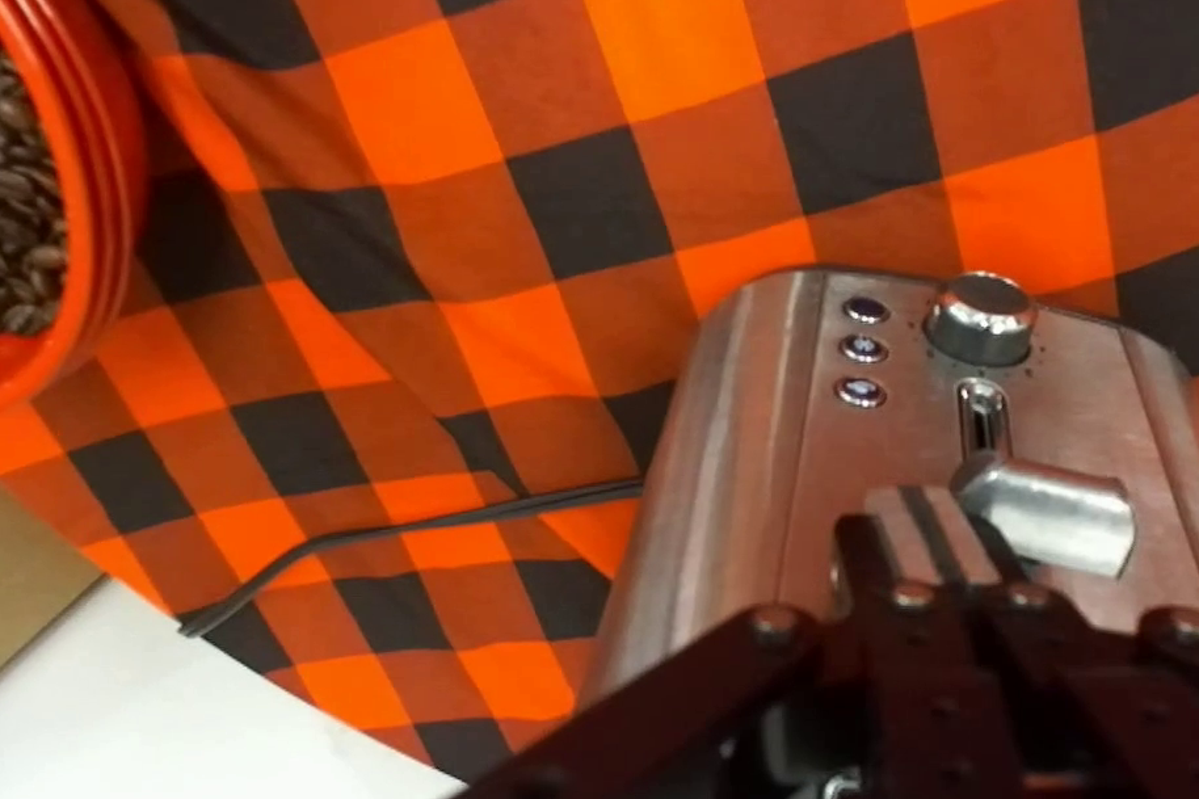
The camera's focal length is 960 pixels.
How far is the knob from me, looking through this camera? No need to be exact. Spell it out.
twenty-three centimetres
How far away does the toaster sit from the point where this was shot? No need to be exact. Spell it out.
twenty-one centimetres
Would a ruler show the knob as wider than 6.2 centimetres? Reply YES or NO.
NO
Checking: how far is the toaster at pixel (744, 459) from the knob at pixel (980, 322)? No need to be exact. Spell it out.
seven centimetres
